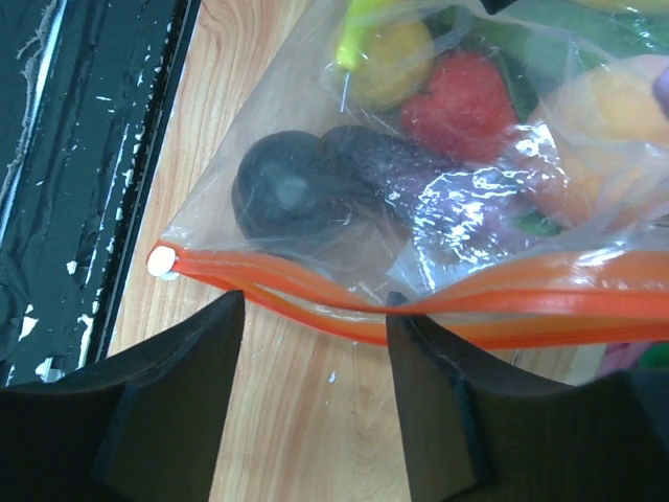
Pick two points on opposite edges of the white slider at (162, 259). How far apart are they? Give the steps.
Actual span ≈ 1.6 cm
Endpoints: (162, 246), (162, 278)
Span in pixels = 278 − 246 = 32 px
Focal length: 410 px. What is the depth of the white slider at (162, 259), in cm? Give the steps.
Distance from the camera = focal length × actual span ÷ span in pixels = 410 × 1.6 ÷ 32 = 20.5 cm
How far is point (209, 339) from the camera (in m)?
0.11
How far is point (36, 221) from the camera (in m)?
0.24
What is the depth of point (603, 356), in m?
0.21
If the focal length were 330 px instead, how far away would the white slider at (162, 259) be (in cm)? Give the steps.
Distance from the camera = focal length × actual span ÷ span in pixels = 330 × 1.6 ÷ 32 = 16.5 cm
